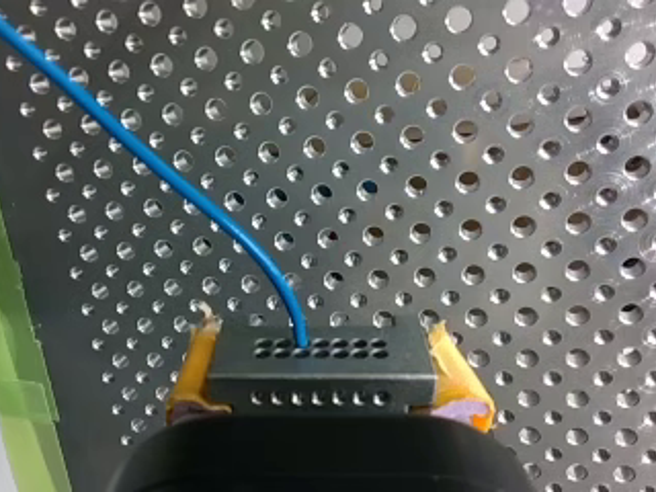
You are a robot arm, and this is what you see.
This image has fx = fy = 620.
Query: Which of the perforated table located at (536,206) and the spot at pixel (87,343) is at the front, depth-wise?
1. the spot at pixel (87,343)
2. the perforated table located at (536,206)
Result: 2
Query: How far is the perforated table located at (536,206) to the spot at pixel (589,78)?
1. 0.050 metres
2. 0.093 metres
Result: 1
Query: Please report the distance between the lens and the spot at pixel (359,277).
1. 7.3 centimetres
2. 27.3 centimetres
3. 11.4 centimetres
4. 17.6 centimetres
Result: 2
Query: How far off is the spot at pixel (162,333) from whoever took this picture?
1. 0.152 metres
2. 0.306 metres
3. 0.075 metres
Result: 2
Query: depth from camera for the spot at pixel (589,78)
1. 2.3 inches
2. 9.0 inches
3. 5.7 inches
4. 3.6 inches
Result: 2
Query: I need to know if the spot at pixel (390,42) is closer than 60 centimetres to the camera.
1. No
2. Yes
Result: 2
